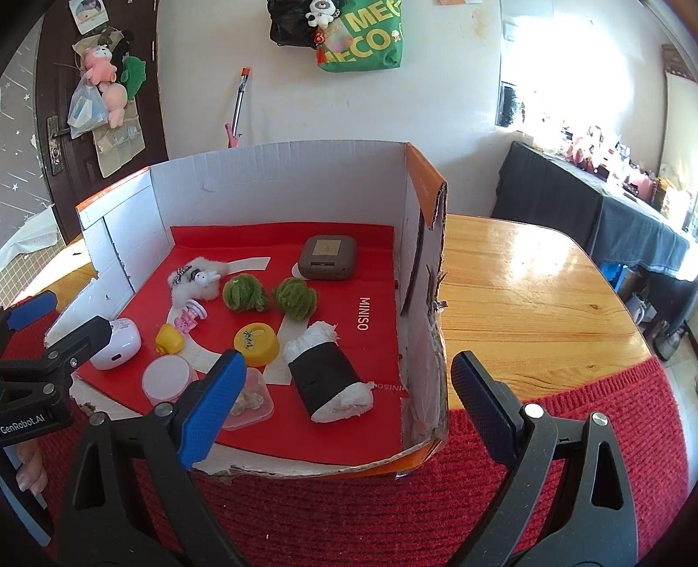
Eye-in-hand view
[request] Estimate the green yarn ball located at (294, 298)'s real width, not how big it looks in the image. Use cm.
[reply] 3.3
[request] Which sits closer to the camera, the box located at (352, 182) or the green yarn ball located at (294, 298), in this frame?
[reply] green yarn ball
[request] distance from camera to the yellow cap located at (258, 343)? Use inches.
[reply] 6.4
